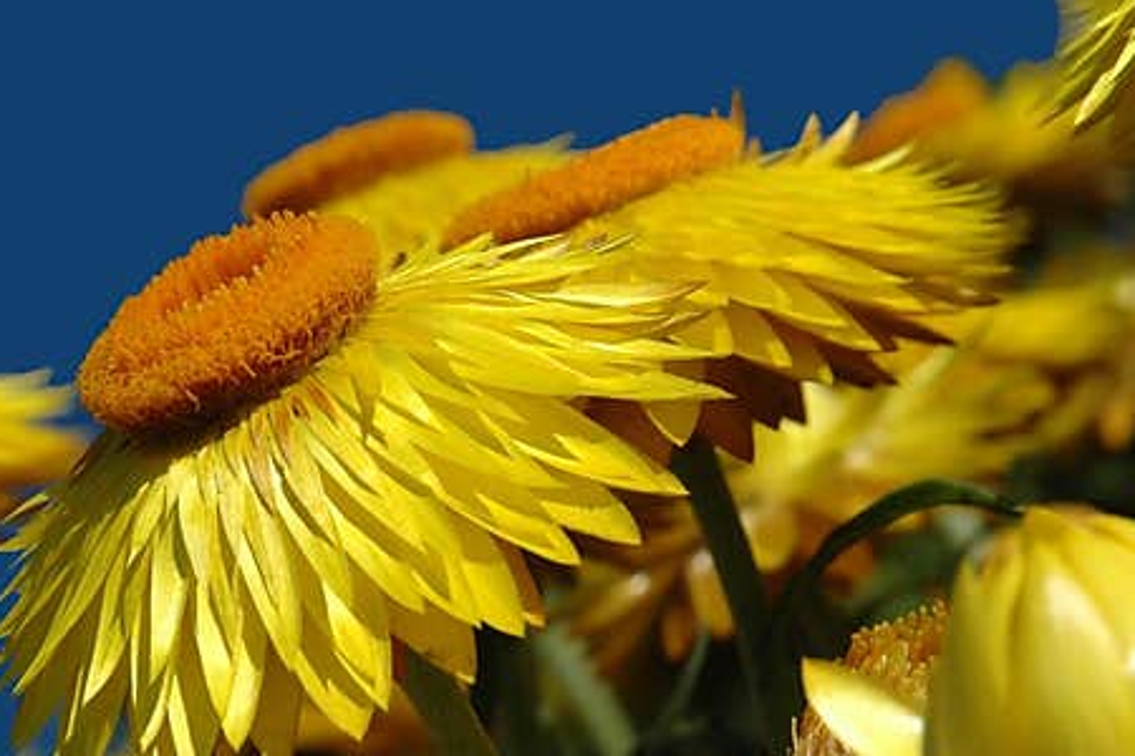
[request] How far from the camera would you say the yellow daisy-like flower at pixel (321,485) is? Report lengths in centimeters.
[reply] 26.7 cm.
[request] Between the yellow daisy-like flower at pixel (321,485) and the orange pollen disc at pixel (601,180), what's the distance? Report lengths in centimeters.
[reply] 4.5 cm.
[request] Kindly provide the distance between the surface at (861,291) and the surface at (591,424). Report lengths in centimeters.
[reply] 3.1 cm.
